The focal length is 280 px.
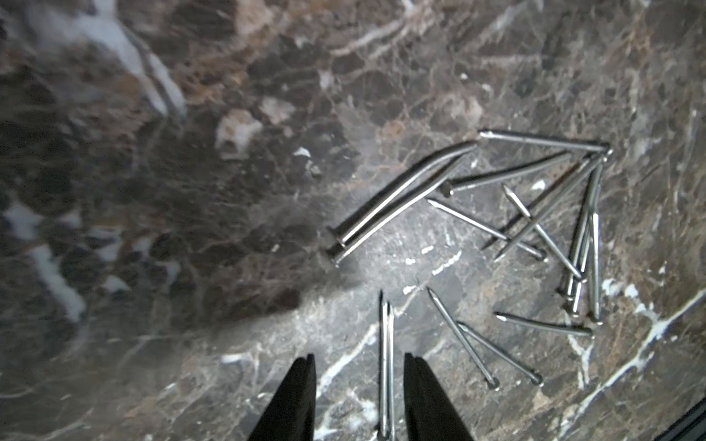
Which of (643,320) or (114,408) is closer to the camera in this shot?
(114,408)

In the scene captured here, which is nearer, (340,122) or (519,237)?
(340,122)

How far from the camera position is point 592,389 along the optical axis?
19.0 cm

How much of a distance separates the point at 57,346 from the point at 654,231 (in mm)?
295

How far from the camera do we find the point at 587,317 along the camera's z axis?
17.0 cm

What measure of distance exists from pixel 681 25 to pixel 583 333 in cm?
16.0

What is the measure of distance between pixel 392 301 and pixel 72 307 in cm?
11.6

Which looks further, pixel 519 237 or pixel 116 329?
pixel 519 237

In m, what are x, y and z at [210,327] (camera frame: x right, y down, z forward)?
(-0.054, 0.038, 0.110)

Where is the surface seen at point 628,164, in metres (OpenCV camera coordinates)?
(0.150, -0.029, 0.147)

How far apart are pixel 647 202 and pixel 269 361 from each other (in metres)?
0.222

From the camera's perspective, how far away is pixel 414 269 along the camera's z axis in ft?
0.419

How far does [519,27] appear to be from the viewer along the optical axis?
11.1cm

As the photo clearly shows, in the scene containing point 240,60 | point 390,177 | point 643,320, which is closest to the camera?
point 240,60

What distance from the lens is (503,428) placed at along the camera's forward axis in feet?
0.571

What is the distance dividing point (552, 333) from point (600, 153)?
99 millimetres

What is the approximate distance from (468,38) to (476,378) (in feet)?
0.524

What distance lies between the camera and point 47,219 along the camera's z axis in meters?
0.088

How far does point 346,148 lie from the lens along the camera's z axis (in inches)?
4.17

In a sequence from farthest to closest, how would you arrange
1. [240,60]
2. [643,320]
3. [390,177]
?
[643,320]
[390,177]
[240,60]

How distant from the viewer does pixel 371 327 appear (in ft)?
0.425

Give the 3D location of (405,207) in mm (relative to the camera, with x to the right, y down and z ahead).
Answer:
(22, -5, 115)

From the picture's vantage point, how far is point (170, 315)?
0.345ft
